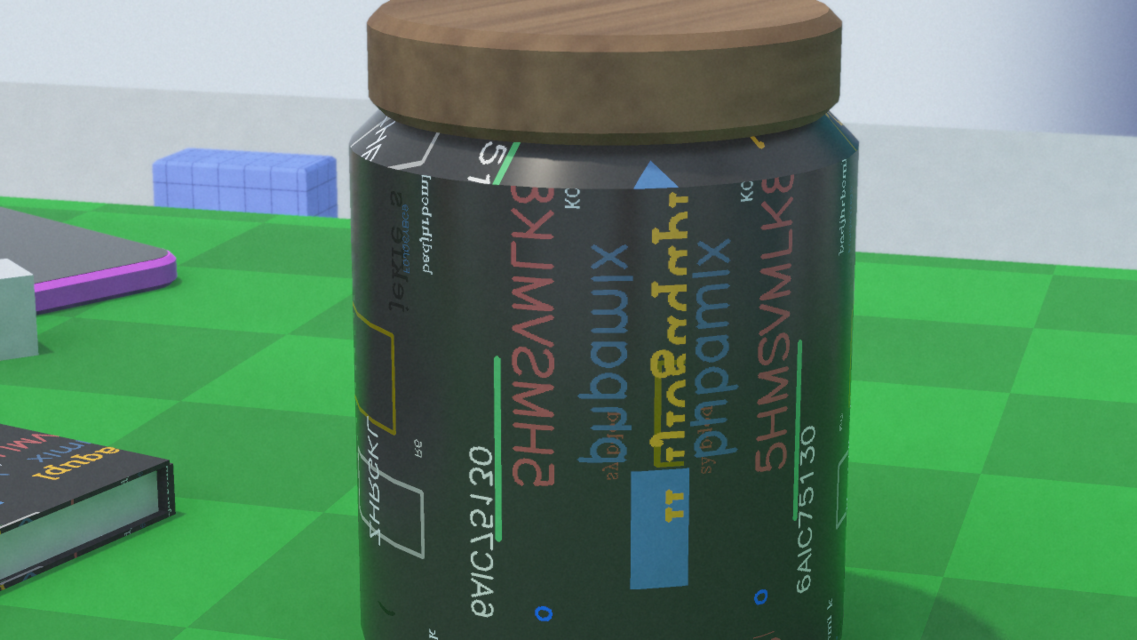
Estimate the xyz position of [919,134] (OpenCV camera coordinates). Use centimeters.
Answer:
(76.5, -40.4, 483.9)

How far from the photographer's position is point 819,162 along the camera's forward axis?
0.314 meters

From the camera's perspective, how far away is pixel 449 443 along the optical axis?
0.315 meters

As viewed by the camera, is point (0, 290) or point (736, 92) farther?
point (0, 290)

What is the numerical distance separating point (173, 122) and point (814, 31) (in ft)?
15.706

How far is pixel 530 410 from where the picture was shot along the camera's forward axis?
1.010 feet

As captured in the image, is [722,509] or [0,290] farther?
[0,290]

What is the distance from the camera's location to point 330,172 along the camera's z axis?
96.90 inches

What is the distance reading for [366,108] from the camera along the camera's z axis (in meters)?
5.170

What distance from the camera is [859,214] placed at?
4036mm

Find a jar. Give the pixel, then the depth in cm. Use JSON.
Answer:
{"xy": [603, 320], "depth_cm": 30.3}

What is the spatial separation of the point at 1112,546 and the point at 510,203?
6.19 inches

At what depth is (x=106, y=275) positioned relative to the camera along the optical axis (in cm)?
57.4

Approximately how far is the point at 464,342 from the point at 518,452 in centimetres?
1.7

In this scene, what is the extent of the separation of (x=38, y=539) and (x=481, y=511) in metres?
0.111

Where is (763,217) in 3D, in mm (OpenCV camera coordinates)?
(27, -14, 306)

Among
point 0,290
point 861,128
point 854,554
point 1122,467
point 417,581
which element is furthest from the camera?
point 861,128

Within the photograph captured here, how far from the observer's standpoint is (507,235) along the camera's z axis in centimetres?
30.3
